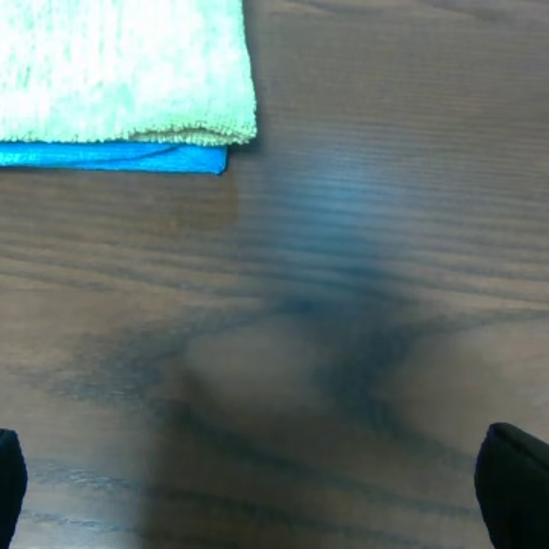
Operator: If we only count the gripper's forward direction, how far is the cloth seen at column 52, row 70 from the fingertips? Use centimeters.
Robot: 15.2 centimeters
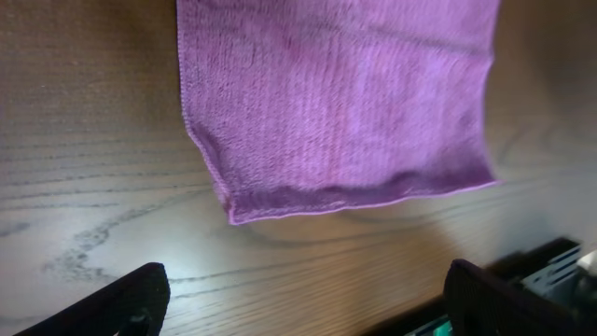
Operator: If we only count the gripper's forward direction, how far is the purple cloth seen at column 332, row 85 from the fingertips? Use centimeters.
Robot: 18.0 centimeters
